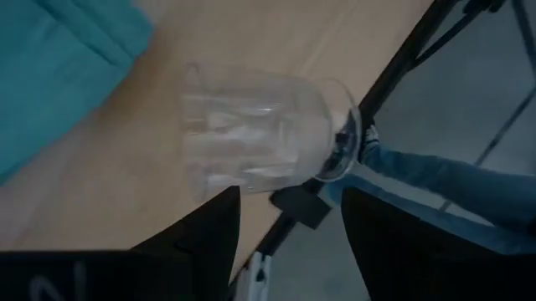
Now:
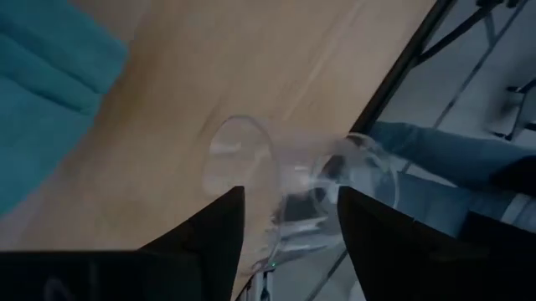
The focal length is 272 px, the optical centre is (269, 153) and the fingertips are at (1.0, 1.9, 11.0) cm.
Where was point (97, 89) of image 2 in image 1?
[130, 53]
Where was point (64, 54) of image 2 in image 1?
[109, 22]
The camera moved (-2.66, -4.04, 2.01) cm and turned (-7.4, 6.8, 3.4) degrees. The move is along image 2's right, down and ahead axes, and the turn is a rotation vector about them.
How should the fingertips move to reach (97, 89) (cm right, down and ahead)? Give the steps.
Same point in image 1: (130, 53)
Lens distortion: small
Without the rotation = (130, 53) rotated by (7.4, -6.8, -3.4) degrees = (68, 12)
Parallax in y = 12 − 89 = -77 px
Pixels from centre = 12 − 153 = -141 px
Depth = (focal length × move down − pixels from centre × move ahead) / parallax = (272 × (-4.04) − (-141) × 2.01) / (-77) = (-1098.88 − (-283.41)) / (-77) = -815.47 / (-77) = 10.6 cm
Right of the camera = (x − centre x) × depth / focal length = (97 − 269) × 10.6 / 272 = -6.7 cm
Down from the camera = (y − centre y) × depth / focal length = (89 − 153) × 10.6 / 272 = -2.5 cm
Offset = (right, down, depth) − fingertips = (-6.7, -2.5, 10.6) − (1.0, 1.9, 11.0) = (-7.7, -4.4, -0.4) cm
If I closed now, would that point be between the fingertips? no
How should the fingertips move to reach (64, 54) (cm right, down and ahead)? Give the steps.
Same point in image 1: (109, 22)
Lens distortion: small
Without the rotation = (109, 22) rotated by (7.4, -6.8, -3.4) degrees = (37, -26)
Parallax in y = -26 − 54 = -80 px
Pixels from centre = -26 − 153 = -179 px
Depth = (focal length × move down − pixels from centre × move ahead) / parallax = (272 × (-4.04) − (-179) × 2.01) / (-80) = (-1098.88 − (-359.79)) / (-80) = -739.09 / (-80) = 9.2 cm
Right of the camera = (x − centre x) × depth / focal length = (64 − 269) × 9.2 / 272 = -6.9 cm
Down from the camera = (y − centre y) × depth / focal length = (54 − 153) × 9.2 / 272 = -3.3 cm
Offset = (right, down, depth) − fingertips = (-6.9, -3.3, 9.2) − (1.0, 1.9, 11.0) = (-7.9, -5.2, -1.8) cm
If I closed now, would that point be between the fingertips? no
